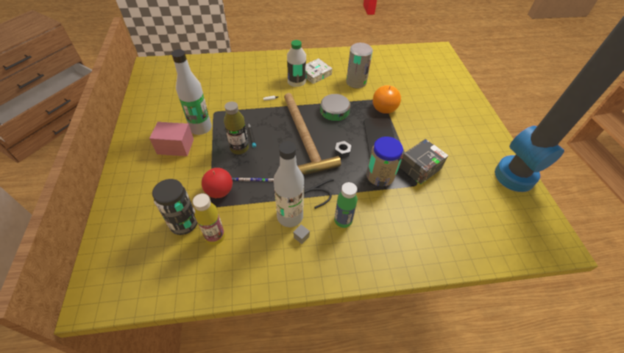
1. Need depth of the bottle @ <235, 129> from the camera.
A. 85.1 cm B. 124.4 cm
A. 85.1 cm
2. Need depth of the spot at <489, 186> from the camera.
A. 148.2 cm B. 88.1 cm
B. 88.1 cm
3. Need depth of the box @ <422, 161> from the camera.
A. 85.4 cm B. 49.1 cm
A. 85.4 cm
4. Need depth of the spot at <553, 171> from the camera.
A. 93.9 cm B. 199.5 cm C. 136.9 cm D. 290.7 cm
B. 199.5 cm
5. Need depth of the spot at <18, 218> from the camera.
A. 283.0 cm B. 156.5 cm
B. 156.5 cm
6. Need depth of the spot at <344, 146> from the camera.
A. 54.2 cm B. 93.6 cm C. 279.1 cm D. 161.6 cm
B. 93.6 cm
